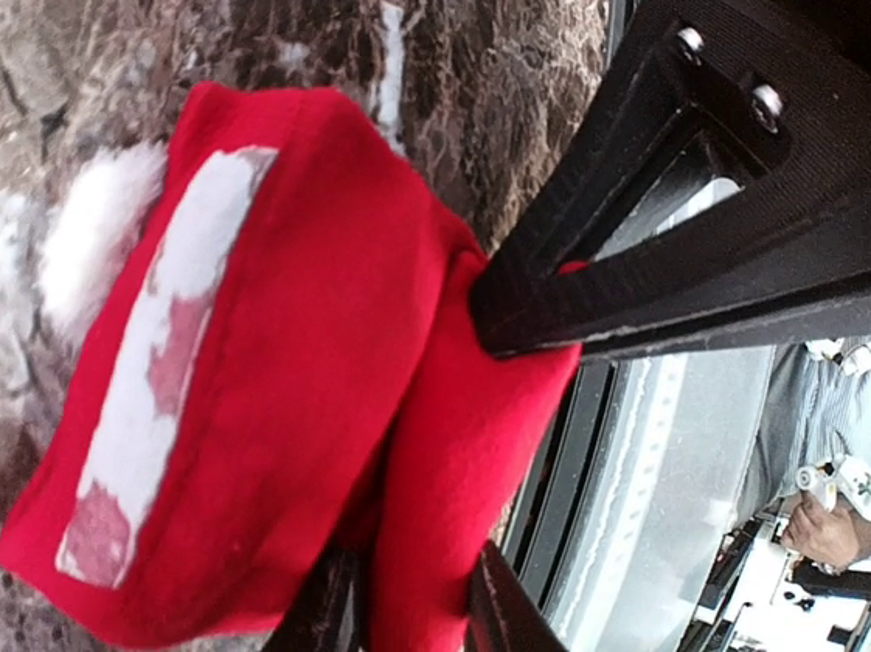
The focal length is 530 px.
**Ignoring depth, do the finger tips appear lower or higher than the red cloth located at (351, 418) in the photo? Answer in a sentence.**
The finger tips are lower in the photo.

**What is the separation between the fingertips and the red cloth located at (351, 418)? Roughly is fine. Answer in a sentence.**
The straight-line distance between the gripper tips and the red cloth located at (351, 418) is 4 cm.

